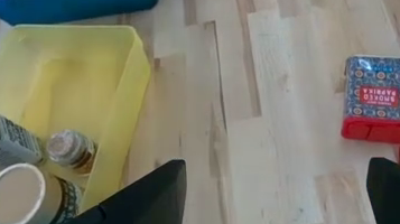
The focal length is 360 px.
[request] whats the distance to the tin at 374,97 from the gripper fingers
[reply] About 284 millimetres from the tin at 374,97.
